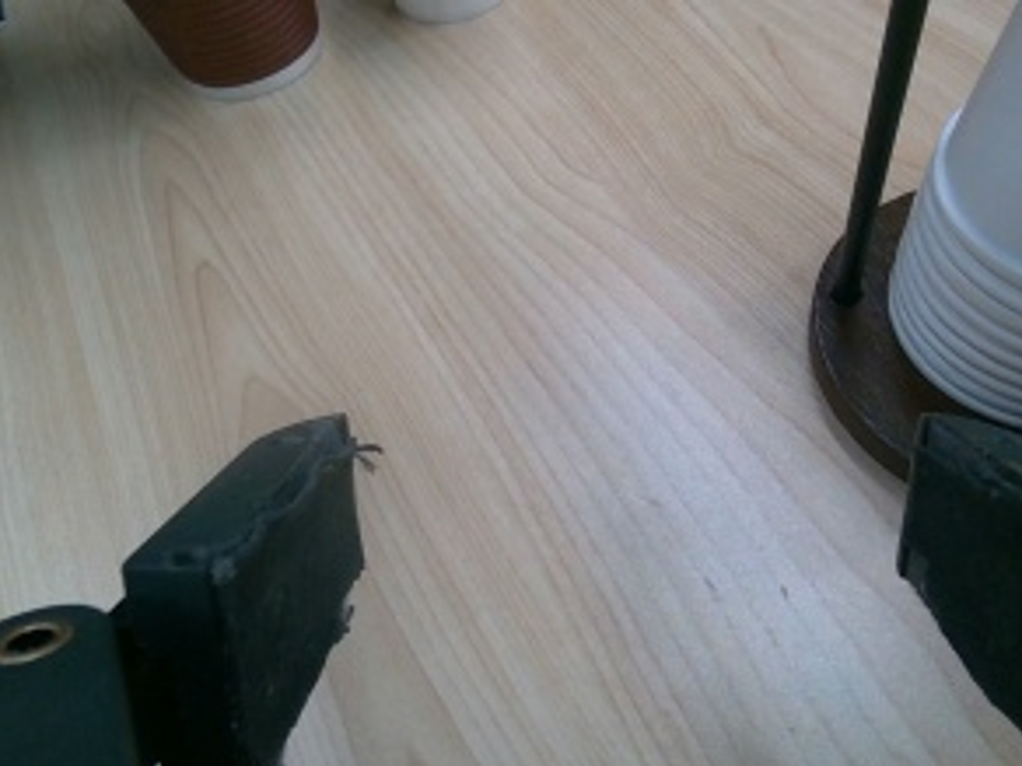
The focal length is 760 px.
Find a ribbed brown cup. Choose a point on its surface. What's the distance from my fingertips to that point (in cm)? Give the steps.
Where the fingertips would meet: at (628, 463), depth ≈ 11.2 cm
Ribbed brown cup: at (232, 43), depth ≈ 29.5 cm
Forward = object depth − fingertip depth = 29.5 − 11.2 = 18.3 cm
Right of the fingertips ≈ -14.0 cm
Down from the fingertips ≈ -15.3 cm
Straight-line distance = √(forward² + right² + down²) = √(18.3² + (-14.0)² + (-15.3)²) = 27.7 cm
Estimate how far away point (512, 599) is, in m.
0.19
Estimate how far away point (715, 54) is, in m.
0.29
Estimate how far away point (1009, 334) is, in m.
0.16
